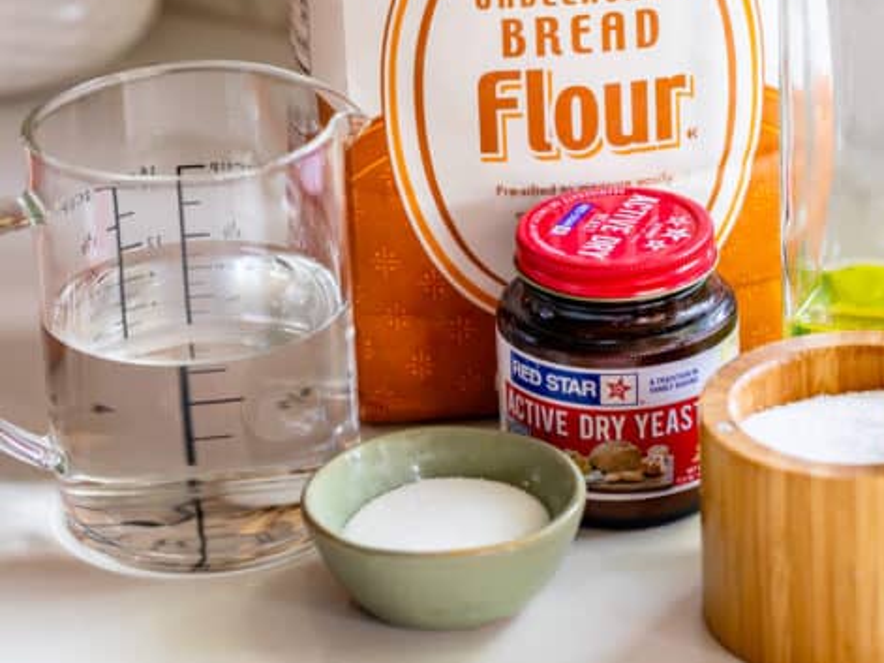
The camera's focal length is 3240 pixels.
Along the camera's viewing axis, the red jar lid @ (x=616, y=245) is 882 millimeters out.
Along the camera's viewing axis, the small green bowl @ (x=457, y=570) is 826 millimeters out.
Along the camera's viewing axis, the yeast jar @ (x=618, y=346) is 874 millimeters out.
